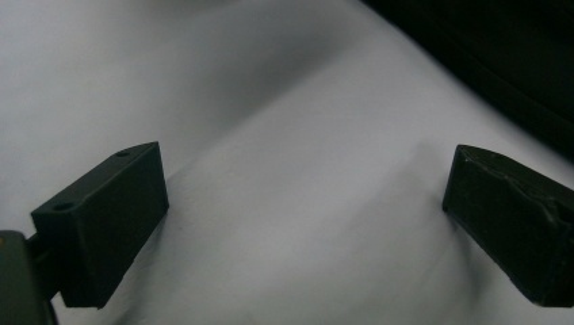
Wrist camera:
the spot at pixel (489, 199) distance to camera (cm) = 7.0
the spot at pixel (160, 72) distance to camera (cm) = 12.0
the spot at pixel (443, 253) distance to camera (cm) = 9.4
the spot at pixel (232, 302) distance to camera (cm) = 8.6
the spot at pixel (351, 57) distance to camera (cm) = 12.6
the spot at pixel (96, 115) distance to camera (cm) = 11.1
